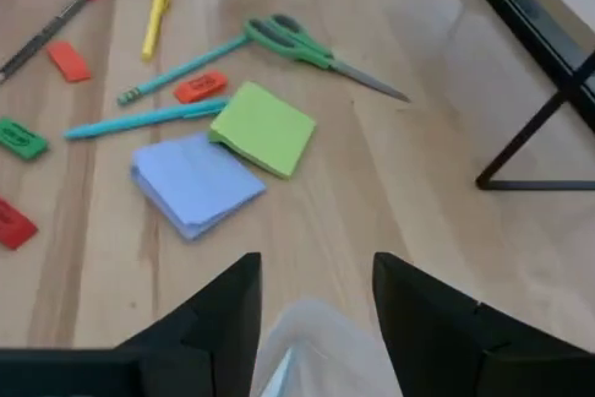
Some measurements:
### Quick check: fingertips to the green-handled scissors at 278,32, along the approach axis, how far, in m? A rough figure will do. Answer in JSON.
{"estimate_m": 0.36}

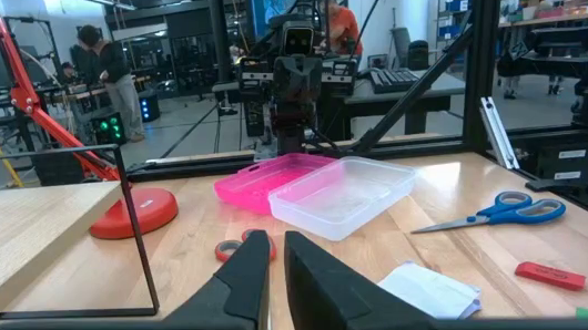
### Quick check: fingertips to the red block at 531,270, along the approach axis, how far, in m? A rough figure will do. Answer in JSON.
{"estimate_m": 0.20}

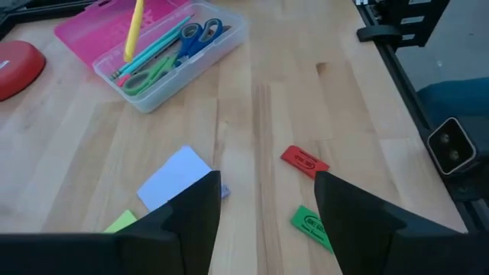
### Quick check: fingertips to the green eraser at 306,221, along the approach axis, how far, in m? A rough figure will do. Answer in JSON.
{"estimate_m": 0.09}

